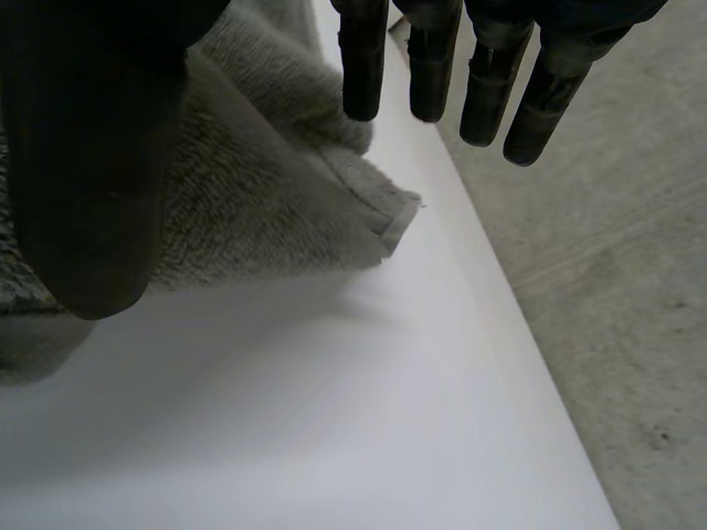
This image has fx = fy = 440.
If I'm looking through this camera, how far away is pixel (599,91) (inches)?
22.1 in
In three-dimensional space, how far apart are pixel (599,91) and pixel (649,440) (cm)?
42.2 cm
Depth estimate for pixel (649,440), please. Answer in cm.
44.0 cm
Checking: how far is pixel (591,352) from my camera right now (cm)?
49.3 cm
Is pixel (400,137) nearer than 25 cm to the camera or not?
no
